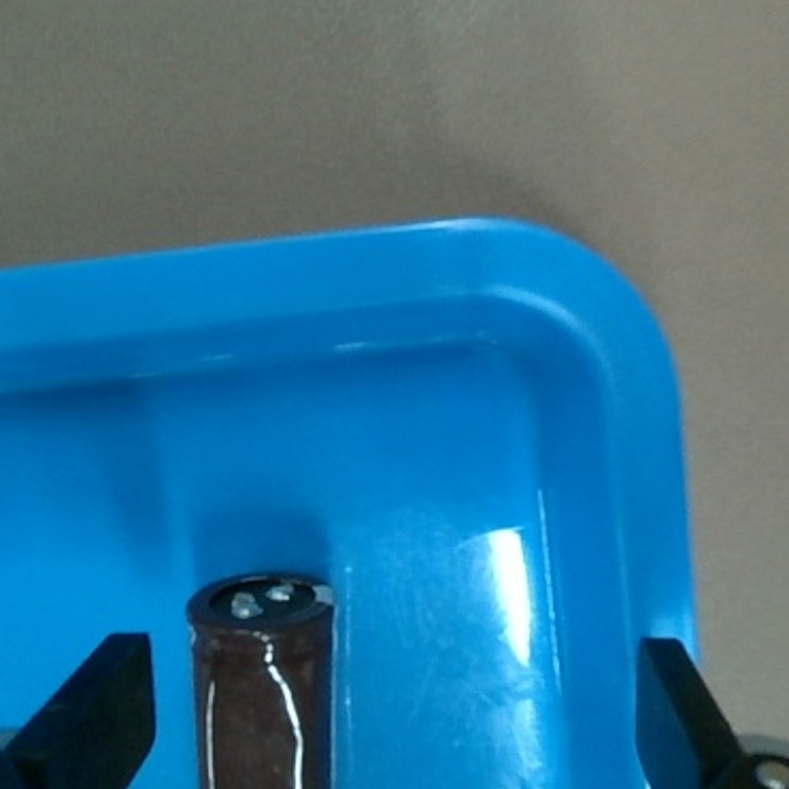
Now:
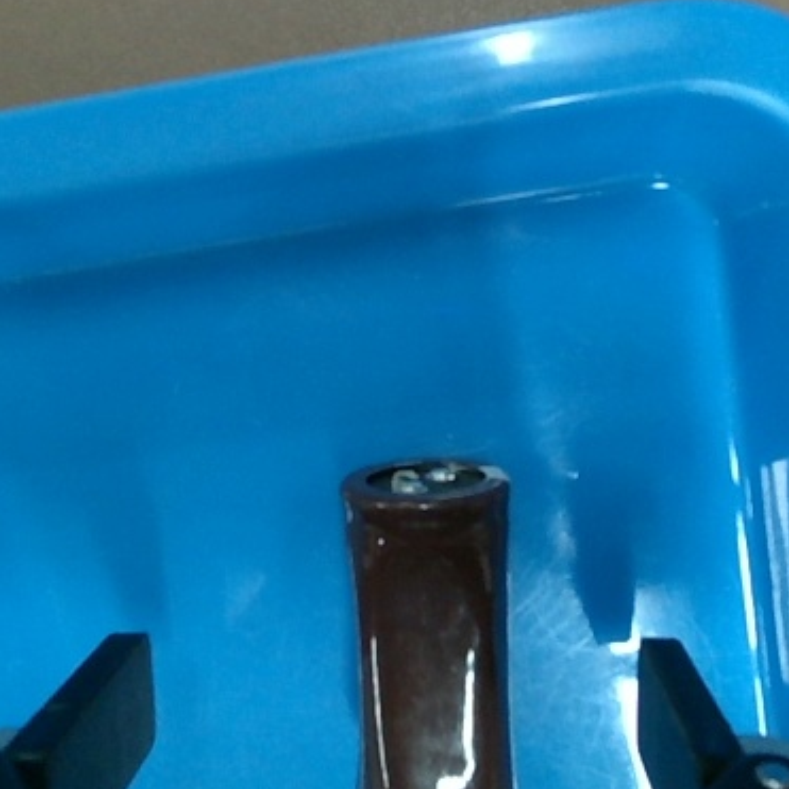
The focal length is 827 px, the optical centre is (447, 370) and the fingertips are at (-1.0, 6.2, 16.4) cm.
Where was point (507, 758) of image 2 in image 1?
out of view
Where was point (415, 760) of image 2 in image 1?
out of view
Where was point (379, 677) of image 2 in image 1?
[213, 773]
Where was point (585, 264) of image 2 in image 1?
[422, 405]
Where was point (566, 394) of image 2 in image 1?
[403, 511]
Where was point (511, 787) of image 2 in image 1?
out of view
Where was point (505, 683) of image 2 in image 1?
[326, 777]
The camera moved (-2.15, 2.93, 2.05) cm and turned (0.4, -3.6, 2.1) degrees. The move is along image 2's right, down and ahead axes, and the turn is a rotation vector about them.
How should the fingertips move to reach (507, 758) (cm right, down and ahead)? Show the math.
Same point in image 1: out of view, so can't triangulate
Depth by eye ≈ 15.2 cm
Right of the camera = (x - centre x) × depth / focal length = (507 - 447) × 15.2 / 827 = 1.1 cm
Down from the camera = (y - centre y) × depth / focal length = (758 - 370) × 15.2 / 827 = 7.1 cm
From the fingertips = (right, down, depth) - fingertips = (1.1, 7.1, 15.2) - (-1.0, 6.2, 16.4) = (2.1, 0.9, -1.2) cm
Would closing now pinch that exact spot? maybe
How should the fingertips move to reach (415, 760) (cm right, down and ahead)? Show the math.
Same point in image 1: out of view, so can't triangulate
Depth by eye ≈ 14.5 cm
Right of the camera = (x - centre x) × depth / focal length = (415 - 447) × 14.5 / 827 = -0.6 cm
Down from the camera = (y - centre y) × depth / focal length = (760 - 370) × 14.5 / 827 = 6.8 cm
From the fingertips = (right, down, depth) - fingertips = (-0.6, 6.8, 14.5) - (-1.0, 6.2, 16.4) = (0.4, 0.6, -1.9) cm
Would closing now pinch that exact spot? yes
